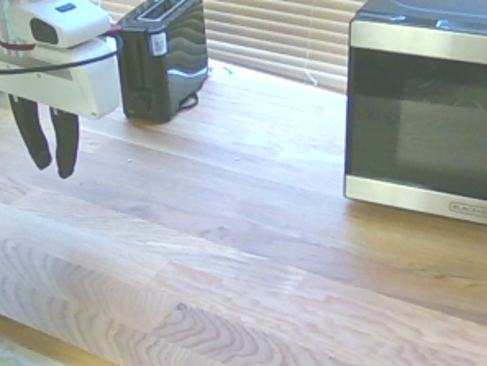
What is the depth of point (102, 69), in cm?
64.1
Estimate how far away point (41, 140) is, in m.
0.742
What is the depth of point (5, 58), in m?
0.683
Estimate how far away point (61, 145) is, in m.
0.711
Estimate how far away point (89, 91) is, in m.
0.637
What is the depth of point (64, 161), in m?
0.721
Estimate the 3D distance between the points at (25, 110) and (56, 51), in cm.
12.2
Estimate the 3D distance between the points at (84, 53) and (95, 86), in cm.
3.3
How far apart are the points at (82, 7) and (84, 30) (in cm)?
3.8
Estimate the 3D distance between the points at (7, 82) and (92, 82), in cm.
12.9
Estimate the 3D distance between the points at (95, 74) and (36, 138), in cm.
15.5
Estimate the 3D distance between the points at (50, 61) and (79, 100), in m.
0.049
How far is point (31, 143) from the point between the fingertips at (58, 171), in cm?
4.3
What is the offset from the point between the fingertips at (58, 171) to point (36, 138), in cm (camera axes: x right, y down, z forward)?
-1.7, -3.7, -1.8
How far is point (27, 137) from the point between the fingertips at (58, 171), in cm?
5.2
